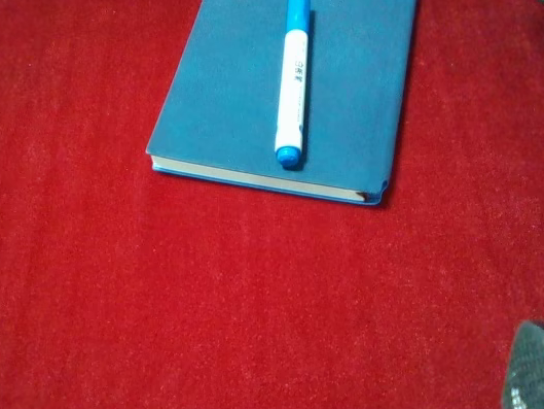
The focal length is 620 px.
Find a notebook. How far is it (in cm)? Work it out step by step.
Position in the image: (216, 127)
Endpoints: (182, 57), (402, 90)
Span in the image = √((402 − 182)² + (90 − 57)²) = 222 px
Physical span ≈ 15.3 cm
Depth = focal length × physical span / span in the image = 620 × 15.3 / 222 = 42.7 cm
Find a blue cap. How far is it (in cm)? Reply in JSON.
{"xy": [298, 16], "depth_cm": 43.9}
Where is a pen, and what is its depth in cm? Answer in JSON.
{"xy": [295, 42], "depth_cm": 42.9}
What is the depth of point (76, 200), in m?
0.417
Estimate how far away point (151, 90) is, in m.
0.461
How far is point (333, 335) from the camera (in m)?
0.353
